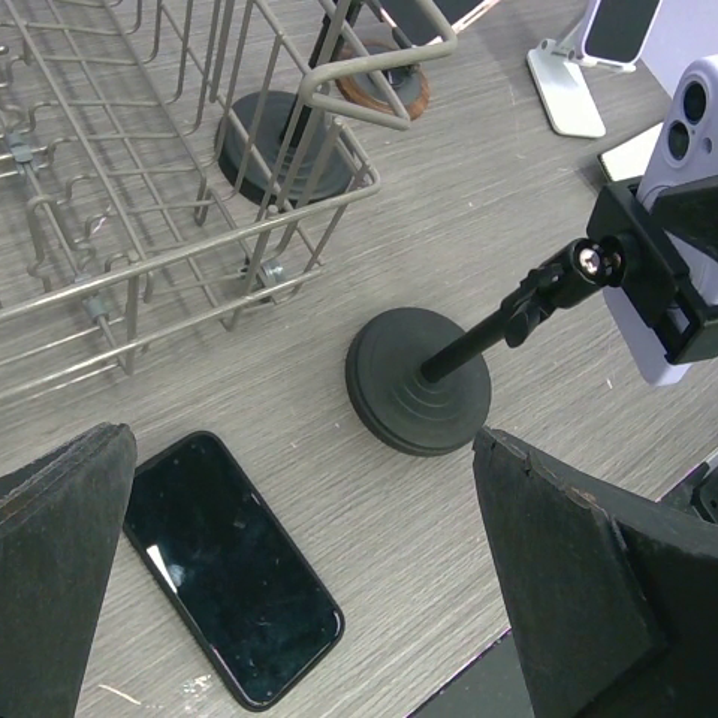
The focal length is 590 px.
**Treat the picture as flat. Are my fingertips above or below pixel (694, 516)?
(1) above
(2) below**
1

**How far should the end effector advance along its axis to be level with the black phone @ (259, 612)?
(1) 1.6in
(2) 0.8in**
2

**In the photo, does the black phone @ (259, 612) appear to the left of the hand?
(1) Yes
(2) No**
1

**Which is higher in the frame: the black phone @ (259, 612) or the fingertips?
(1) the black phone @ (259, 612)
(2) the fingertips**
2

